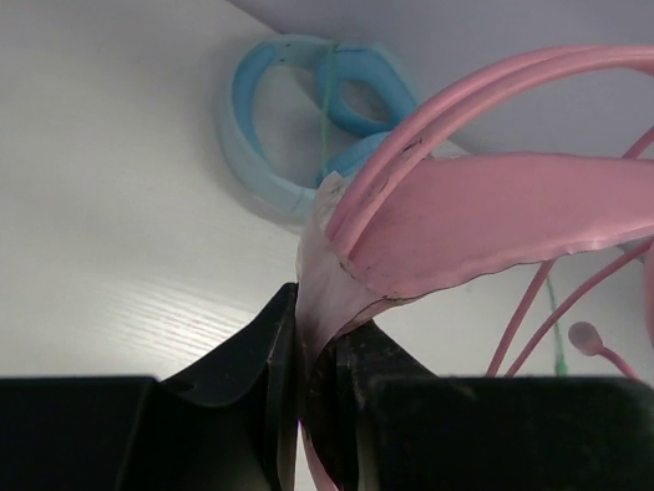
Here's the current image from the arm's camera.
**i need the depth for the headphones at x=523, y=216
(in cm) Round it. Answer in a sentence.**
The distance between the lens and the headphones at x=523, y=216 is 11 cm.

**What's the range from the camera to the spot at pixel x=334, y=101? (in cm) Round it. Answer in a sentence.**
The distance from the camera to the spot at pixel x=334, y=101 is 50 cm.

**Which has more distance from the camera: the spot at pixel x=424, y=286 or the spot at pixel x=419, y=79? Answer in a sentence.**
Of the spot at pixel x=419, y=79 and the spot at pixel x=424, y=286, the more distant from the viewpoint is the spot at pixel x=419, y=79.

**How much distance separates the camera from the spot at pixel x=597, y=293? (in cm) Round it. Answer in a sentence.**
Along the camera's viewing axis, the spot at pixel x=597, y=293 is 71 cm out.

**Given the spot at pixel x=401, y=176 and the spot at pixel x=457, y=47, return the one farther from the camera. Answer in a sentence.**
As for the spot at pixel x=401, y=176 and the spot at pixel x=457, y=47, the farther away is the spot at pixel x=457, y=47.

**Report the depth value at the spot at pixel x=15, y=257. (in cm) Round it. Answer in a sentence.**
The spot at pixel x=15, y=257 lies at roughly 33 cm from the camera.

